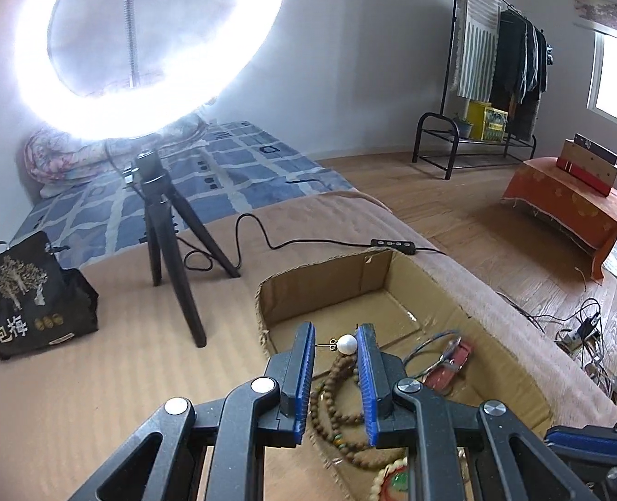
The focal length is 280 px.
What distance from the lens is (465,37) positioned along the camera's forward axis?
3.833 feet

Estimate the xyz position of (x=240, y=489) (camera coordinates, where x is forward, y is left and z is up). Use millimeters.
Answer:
(40, 15, -47)

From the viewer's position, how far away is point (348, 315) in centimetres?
30.7

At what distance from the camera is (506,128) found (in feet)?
5.78

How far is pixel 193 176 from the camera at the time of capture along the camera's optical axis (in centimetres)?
71.4

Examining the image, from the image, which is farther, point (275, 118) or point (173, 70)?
point (275, 118)

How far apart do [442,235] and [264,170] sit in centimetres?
75.7

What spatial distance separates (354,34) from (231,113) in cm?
89.2

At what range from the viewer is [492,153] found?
223.0 cm

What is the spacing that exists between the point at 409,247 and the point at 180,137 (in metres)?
0.87

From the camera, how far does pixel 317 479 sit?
170 millimetres

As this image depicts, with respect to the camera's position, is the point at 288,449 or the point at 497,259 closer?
the point at 288,449

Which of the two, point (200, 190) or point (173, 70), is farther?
point (200, 190)

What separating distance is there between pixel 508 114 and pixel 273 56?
184.1 cm

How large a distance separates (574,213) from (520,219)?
1.081 feet

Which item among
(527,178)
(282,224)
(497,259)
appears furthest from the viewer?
(527,178)

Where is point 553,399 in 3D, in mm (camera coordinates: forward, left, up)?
(191, -268, -166)

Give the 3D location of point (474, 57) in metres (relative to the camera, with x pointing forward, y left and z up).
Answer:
(1.275, -1.026, 1.267)

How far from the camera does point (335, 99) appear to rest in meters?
1.57

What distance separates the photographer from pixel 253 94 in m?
1.35

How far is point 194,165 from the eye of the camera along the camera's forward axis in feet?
2.58

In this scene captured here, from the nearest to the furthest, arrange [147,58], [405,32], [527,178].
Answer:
[147,58]
[527,178]
[405,32]

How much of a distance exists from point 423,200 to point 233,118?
1.08 meters
